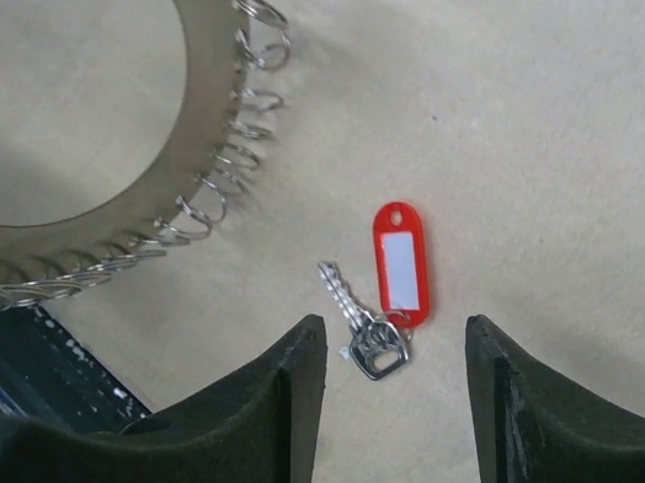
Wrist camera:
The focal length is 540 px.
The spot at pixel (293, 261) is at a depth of 231 mm.
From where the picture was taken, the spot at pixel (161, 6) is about 255 mm away.
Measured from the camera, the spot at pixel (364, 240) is 214 mm away.
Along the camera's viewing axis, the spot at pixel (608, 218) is 169 mm out.
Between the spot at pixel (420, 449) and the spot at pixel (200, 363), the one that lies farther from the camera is the spot at pixel (200, 363).
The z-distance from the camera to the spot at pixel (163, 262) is 267 mm.
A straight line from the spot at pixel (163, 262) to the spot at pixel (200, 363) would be 51 mm long.
